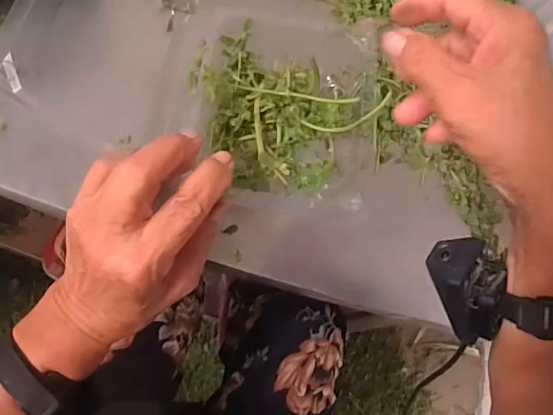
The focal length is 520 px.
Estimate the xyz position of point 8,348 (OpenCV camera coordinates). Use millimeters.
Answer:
(-158, 91, 277)

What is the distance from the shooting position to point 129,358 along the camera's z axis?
0.431 meters

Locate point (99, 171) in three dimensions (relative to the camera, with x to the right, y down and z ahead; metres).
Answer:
(-0.095, -0.019, 0.268)

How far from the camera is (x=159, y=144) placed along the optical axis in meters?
0.253

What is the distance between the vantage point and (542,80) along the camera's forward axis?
0.204 metres

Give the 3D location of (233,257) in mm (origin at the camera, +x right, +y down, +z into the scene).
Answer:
(-26, 31, 319)

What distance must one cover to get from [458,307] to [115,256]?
0.188 m

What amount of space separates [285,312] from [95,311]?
264 mm

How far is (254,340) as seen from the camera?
525 millimetres

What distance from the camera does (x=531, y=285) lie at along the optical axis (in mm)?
241

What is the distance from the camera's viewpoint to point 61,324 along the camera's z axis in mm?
284

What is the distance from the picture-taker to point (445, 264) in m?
0.275

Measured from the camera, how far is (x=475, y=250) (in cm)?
27.3

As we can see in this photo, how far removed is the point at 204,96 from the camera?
0.969 feet

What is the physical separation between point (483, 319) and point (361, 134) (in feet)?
0.567
